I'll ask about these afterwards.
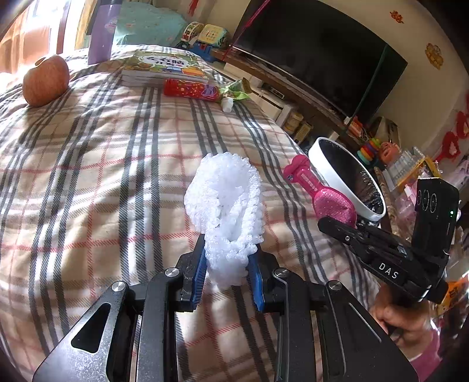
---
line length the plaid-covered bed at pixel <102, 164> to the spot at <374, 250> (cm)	25
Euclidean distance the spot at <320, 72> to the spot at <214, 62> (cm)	83
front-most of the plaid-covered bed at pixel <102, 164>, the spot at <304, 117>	plaid-covered bed at pixel <102, 164>
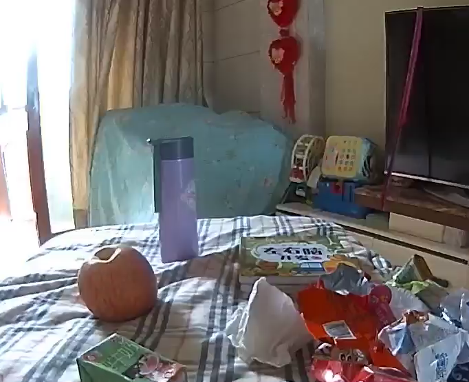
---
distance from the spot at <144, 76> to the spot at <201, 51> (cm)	47
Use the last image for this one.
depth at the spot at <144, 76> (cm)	268
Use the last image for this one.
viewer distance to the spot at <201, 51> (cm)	291
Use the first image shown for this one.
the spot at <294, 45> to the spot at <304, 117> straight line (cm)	57
